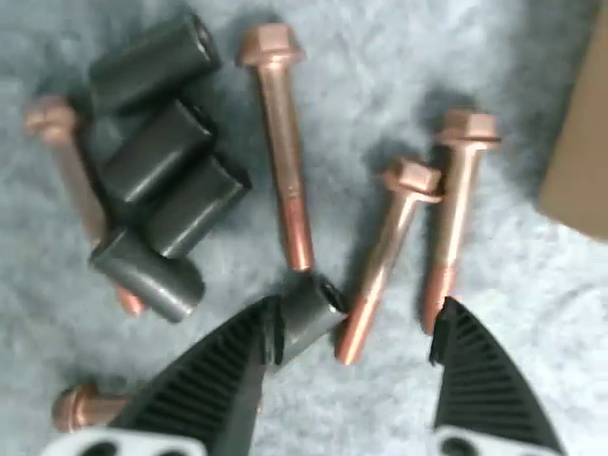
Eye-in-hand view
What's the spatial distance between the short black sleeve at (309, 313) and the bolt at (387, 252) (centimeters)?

Around 3.2 cm.

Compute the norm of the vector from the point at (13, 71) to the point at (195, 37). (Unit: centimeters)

The distance is about 6.6 cm.

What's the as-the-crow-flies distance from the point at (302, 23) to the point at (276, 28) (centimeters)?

~1.3 cm

